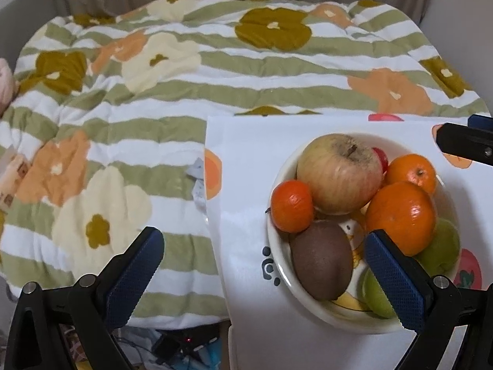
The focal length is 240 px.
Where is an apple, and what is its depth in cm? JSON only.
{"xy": [341, 171], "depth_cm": 17.3}
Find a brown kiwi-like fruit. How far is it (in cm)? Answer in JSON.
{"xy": [320, 251], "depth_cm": 16.6}
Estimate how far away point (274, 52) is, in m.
0.706
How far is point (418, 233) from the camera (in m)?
0.146
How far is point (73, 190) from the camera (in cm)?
40.8
